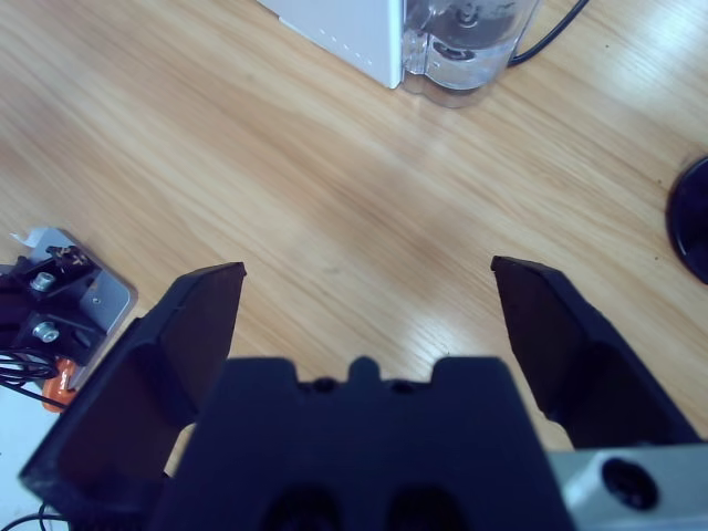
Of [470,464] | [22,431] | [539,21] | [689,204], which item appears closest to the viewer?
[470,464]

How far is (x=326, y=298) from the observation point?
0.898ft

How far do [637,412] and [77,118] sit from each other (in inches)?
17.55

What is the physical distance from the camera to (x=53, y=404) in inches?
9.97

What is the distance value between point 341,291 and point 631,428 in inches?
8.71

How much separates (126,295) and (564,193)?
0.376m

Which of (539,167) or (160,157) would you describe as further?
(160,157)

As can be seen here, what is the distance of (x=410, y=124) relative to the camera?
0.274 meters

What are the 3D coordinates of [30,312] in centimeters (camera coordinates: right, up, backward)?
(-26.1, -2.4, -25.1)

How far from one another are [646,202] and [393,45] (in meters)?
0.226

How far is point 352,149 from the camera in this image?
0.913ft

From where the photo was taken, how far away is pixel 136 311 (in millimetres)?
291

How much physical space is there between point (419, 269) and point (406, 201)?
0.057m

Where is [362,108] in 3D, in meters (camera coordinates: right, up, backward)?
(-0.001, 0.147, -0.279)

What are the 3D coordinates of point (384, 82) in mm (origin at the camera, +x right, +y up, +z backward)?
(17, 164, -269)

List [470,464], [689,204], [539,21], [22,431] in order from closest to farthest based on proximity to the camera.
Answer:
[470,464] < [689,204] < [539,21] < [22,431]

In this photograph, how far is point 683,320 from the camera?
0.246 m

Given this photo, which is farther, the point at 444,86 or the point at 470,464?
the point at 444,86

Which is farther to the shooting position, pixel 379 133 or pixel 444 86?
pixel 379 133

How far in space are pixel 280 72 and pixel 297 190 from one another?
0.108m

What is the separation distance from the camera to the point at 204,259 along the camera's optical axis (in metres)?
0.286

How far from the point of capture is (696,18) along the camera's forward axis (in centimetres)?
25.3

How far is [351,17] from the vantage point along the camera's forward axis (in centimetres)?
22.6
